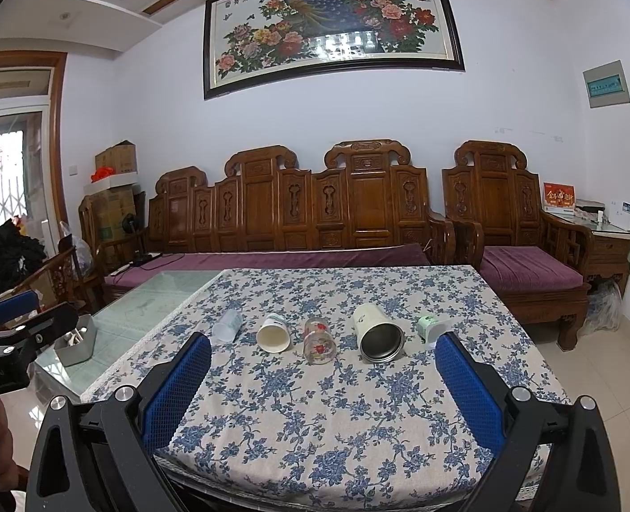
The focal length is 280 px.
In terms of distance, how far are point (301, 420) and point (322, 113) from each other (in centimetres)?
168.4

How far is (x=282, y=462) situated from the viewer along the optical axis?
31.0cm

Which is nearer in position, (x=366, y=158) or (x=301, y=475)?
(x=301, y=475)

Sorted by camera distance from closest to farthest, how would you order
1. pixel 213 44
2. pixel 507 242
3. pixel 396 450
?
pixel 396 450
pixel 507 242
pixel 213 44

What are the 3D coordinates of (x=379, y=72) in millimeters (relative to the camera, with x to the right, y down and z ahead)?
(398, -1167, 1426)

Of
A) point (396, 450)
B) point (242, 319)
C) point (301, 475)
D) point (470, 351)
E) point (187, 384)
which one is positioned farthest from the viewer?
point (242, 319)

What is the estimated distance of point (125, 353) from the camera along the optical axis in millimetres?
574

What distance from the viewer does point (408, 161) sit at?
152.5 cm

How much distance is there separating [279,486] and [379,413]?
198 millimetres

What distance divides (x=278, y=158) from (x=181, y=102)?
101.8 centimetres

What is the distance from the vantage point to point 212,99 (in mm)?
1705

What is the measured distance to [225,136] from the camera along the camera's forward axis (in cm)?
176.9

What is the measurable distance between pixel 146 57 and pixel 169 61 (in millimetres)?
376

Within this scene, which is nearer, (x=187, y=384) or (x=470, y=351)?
(x=187, y=384)

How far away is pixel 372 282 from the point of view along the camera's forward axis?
87.8cm

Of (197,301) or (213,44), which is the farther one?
(213,44)

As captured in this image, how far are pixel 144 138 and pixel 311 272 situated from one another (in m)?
2.063

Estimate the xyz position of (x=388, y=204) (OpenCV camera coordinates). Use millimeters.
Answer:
(435, -305, 1578)

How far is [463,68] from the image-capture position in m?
1.271

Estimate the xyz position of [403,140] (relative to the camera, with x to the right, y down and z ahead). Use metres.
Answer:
(0.538, -0.716, 1.528)

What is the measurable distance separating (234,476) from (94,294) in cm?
217.5

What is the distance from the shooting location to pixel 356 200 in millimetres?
1622

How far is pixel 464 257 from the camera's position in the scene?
3.419 feet
